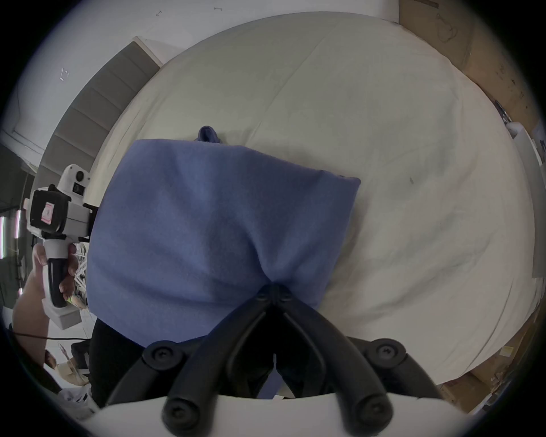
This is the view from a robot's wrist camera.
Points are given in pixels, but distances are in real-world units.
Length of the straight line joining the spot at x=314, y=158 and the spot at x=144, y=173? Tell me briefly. Just about 14.1 cm.
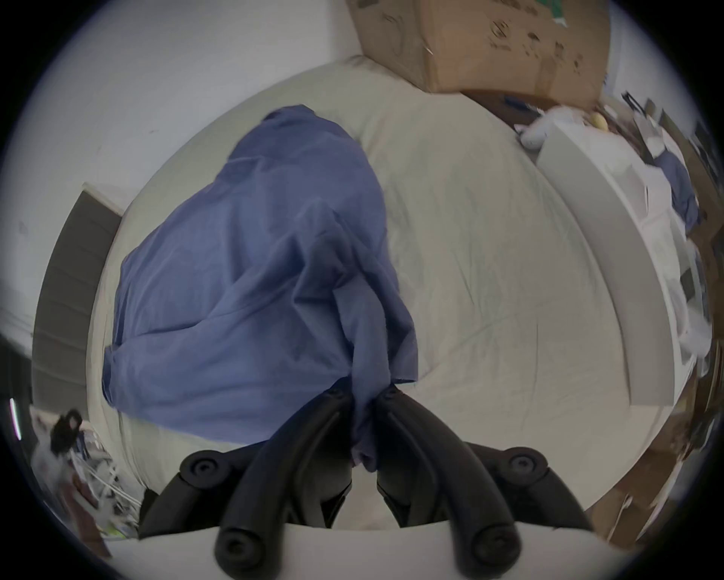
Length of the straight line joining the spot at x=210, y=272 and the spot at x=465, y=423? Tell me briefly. Just about 27.3 cm.
